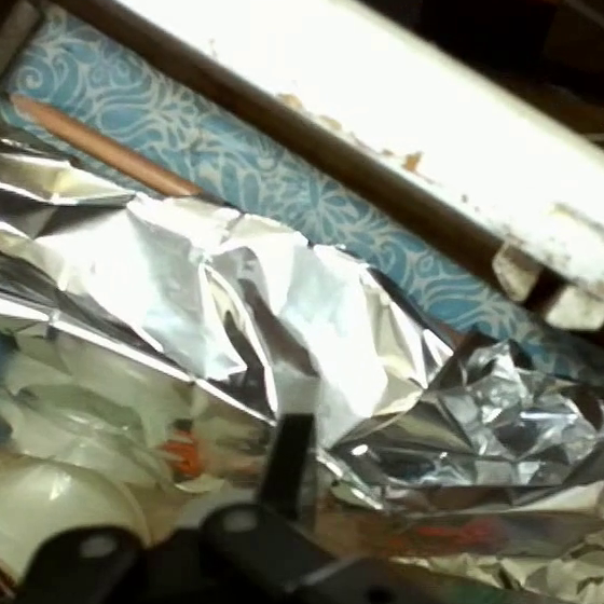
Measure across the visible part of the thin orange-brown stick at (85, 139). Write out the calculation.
Actual size ≈ 6.4 cm
Edge pixels: (8, 97), (189, 196)
Size in pixels = sqrt((189 - 8)^2 + (196 - 97)^2) = 206 px
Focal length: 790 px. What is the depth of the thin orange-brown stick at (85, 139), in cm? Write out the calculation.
Distance from the camera = focal length * actual size / size in pixels = 790 * 6.4 / 206 = 24.5 cm
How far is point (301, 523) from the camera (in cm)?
13.1
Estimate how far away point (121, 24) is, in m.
0.24
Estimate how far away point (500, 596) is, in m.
0.23
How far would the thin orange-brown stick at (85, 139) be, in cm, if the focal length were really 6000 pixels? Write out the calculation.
Distance from the camera = focal length * actual size / size in pixels = 6000 * 6.4 / 206 = 186.4 cm
